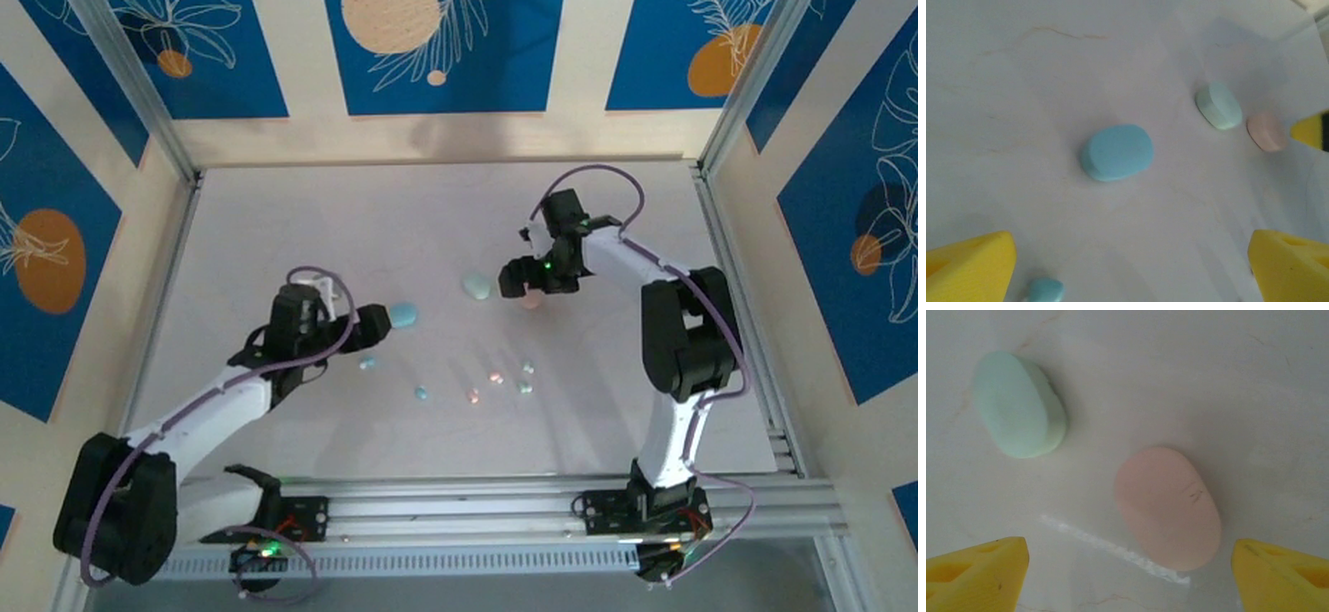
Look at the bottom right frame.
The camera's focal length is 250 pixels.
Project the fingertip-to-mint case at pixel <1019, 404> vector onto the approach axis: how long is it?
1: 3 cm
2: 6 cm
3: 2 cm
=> 2
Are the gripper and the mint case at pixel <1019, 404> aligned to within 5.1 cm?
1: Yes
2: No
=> 2
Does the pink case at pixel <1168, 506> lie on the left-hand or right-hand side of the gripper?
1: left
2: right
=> 2
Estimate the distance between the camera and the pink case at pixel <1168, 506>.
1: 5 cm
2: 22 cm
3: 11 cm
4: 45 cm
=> 3
